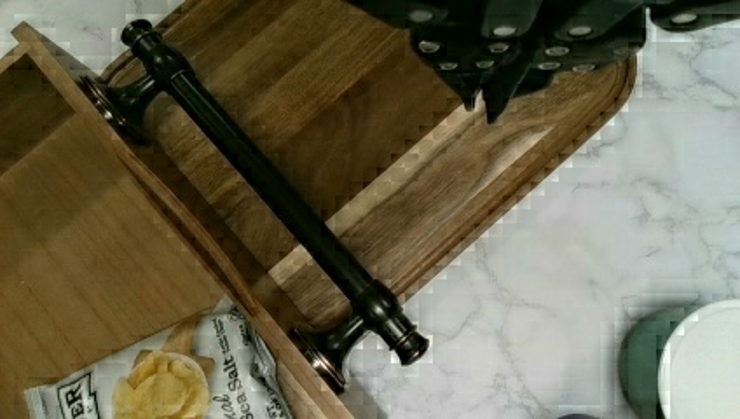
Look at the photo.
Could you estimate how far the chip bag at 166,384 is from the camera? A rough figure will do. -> Around 360 millimetres.
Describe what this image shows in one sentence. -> A black gripper hangs over a wooden board on a white marbled surface, next to a wooden drawer with a dark metal handle and a bag of sea salt chips inside.
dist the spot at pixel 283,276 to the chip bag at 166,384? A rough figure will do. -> About 112 millimetres, straight-line.
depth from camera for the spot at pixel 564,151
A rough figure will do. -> Looks like 437 millimetres.
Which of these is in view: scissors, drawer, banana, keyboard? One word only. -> Drawer
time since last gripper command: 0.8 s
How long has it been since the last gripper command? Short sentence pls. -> It has been 0.8 s since the last gripper command.
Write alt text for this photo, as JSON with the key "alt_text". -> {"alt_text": "Wrist camera view of an open wooden drawer with a dark handle, a chip bag inside, and a wooden board on a marbled surface"}
